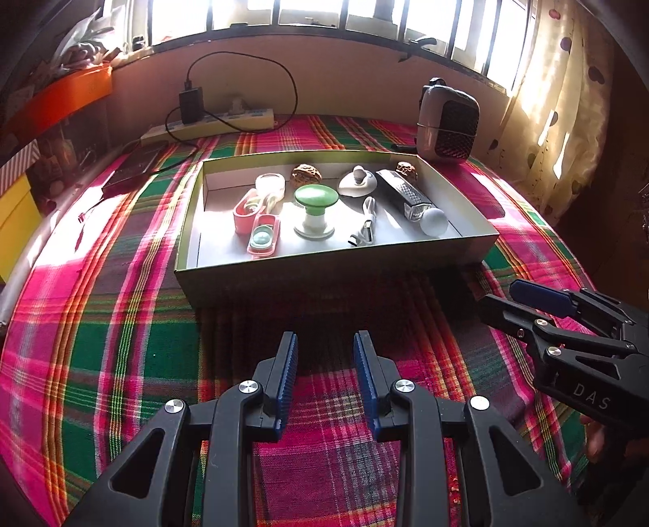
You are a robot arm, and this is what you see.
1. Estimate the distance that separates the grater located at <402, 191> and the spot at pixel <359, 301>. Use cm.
The distance is about 12.3 centimeters.
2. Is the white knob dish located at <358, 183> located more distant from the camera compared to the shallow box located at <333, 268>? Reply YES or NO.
YES
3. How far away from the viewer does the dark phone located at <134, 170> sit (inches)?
Somewhere near 9.5 inches.
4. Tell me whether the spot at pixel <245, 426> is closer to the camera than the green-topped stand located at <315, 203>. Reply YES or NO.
YES
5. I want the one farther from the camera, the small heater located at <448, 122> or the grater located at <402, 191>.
Farther: the small heater
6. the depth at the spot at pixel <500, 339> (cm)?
I'd say 14.9 centimeters.
